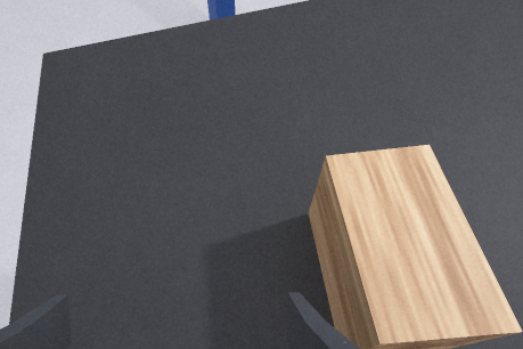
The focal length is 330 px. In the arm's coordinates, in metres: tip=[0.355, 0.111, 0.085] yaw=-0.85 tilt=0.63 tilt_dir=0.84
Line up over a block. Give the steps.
Block: at (402, 256)
Where the gripper would land if lowered vertically: (199, 339)
Gap right in the picture ~ 0.082 m
Gap up in the picture ~ 0.019 m
Picture right, in the arm's axes = (cos(yaw), sin(yaw)) = (cos(-0.85), sin(-0.85)) = (0.660, -0.751)
Picture up, in the arm's axes = (-sin(yaw), cos(yaw)) = (0.751, 0.660)
Move = gap right * picture right + gap up * picture up = 0.082 * (0.660, -0.751) + 0.019 * (0.751, 0.660) = (0.068, -0.049) m
Goal = tip + move = (0.355, 0.111) + (0.068, -0.049) = (0.423, 0.062) m
Length of the move = sqrt(0.068**2 + (-0.049)**2) = 0.084 m
Lined up before the move (within 0.02 m)? 0.084 >= 0.02, so no
